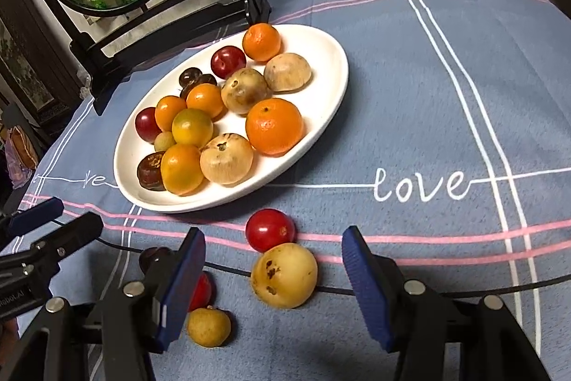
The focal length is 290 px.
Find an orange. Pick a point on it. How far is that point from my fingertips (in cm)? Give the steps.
Where the fingertips would meet: at (277, 238), depth ≈ 12.9 cm
Orange: at (274, 124), depth ≈ 20.2 cm
Forward = object depth − fingertip depth = 20.2 − 12.9 = 7.3 cm
Right of the fingertips ≈ -0.1 cm
Down from the fingertips ≈ -6.2 cm
Distance = √(forward² + right² + down²) = √(7.3² + (-0.1)² + (-6.2)²) = 9.6 cm
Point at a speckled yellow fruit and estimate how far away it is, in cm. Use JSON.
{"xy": [210, 327], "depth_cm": 14.3}
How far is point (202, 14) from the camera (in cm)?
39.9
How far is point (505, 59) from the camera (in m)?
0.182
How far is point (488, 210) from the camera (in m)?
0.135
